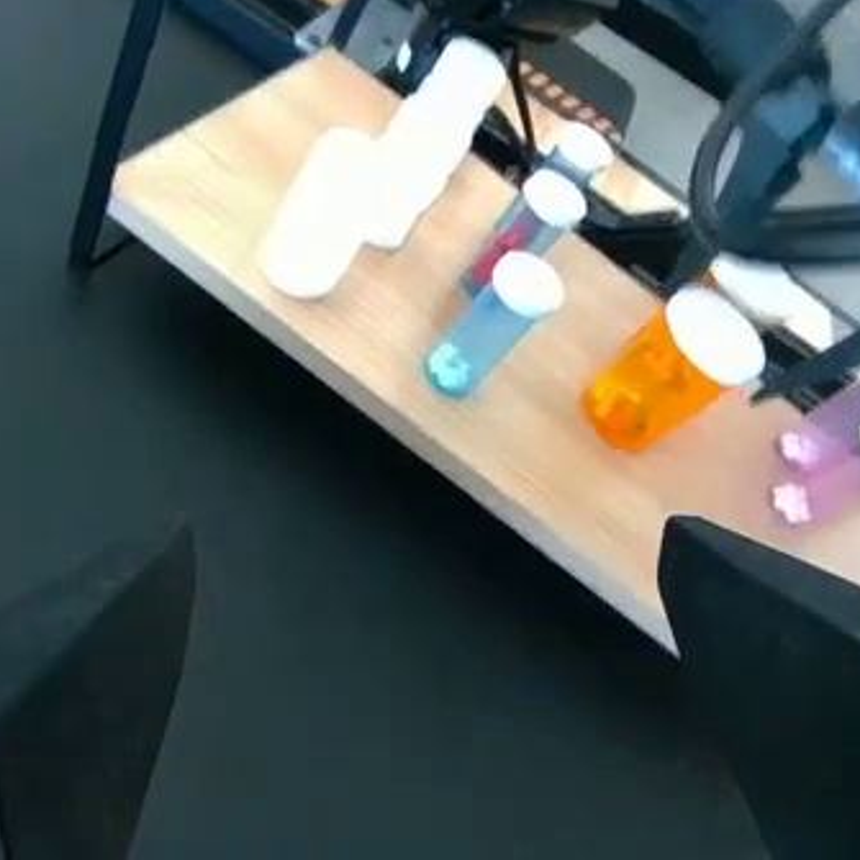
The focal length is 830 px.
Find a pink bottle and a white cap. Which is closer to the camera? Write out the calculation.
Pink bottle: pixel (815, 496), depth ~ 38.7 cm
White cap: pixel (717, 337), depth ~ 33.3 cm
Comparison: 33.3 < 38.7
Closer: white cap
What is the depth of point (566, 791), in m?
0.313
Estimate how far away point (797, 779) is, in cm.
7.9
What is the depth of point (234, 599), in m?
0.297
